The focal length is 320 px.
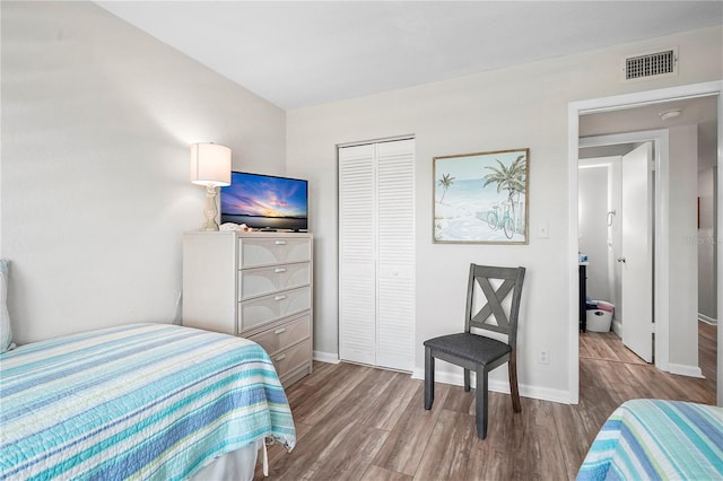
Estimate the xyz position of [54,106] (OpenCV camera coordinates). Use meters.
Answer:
(-1.57, -0.69, 1.65)

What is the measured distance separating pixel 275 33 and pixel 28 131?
4.70ft

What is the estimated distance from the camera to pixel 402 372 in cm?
294

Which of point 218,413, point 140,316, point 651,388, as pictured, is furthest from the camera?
point 651,388

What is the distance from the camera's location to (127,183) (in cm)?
198

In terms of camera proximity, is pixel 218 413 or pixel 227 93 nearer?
pixel 218 413

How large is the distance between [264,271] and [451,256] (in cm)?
150

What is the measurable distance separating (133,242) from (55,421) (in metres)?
1.34

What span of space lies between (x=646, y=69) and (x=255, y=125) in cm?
301

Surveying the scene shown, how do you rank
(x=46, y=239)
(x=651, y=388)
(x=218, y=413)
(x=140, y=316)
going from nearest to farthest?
(x=218, y=413), (x=46, y=239), (x=140, y=316), (x=651, y=388)

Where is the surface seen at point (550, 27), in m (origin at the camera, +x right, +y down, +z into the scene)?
(1.20, -1.35, 2.03)

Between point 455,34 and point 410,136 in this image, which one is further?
point 410,136

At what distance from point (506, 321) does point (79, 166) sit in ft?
9.30

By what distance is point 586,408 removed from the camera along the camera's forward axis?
227 cm

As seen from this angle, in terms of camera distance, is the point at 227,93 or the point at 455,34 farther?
the point at 227,93

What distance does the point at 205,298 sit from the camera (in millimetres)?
2164

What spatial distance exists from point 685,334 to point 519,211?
1.98m

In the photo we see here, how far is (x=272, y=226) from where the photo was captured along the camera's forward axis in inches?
109

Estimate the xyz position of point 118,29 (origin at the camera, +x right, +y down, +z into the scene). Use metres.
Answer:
(-1.46, -1.26, 1.93)

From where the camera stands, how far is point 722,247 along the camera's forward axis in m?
2.03

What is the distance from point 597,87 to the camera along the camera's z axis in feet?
7.47

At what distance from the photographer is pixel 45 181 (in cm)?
161

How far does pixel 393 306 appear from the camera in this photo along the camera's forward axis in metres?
3.01
